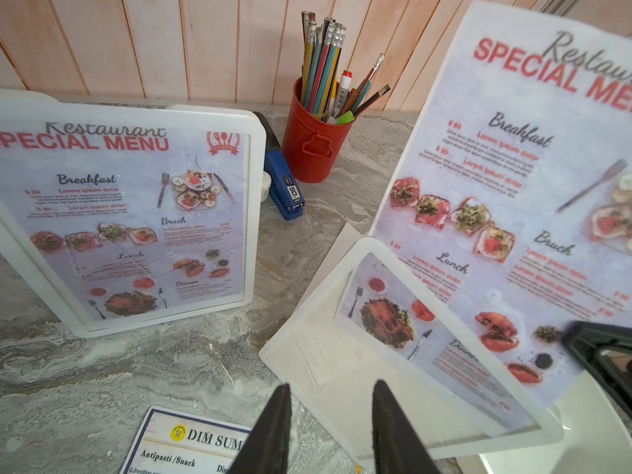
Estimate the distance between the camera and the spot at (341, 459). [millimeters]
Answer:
284mm
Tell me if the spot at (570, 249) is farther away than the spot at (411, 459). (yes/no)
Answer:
yes
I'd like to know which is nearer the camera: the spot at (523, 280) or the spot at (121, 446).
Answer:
the spot at (523, 280)
